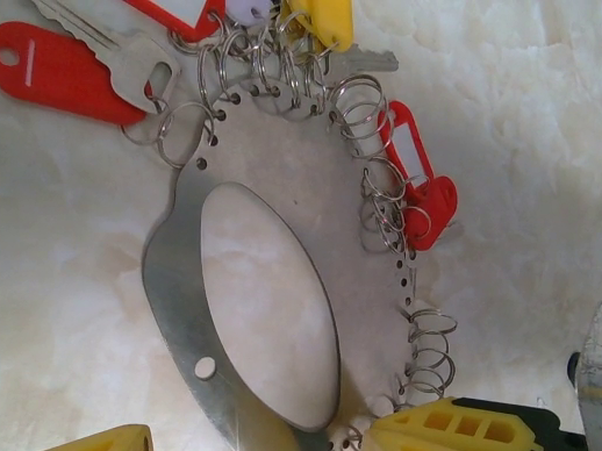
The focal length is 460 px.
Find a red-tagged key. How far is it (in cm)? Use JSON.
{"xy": [41, 66], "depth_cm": 13.3}
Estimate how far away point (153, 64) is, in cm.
15.4
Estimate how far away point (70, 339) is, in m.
0.15
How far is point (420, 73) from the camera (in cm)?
22.3
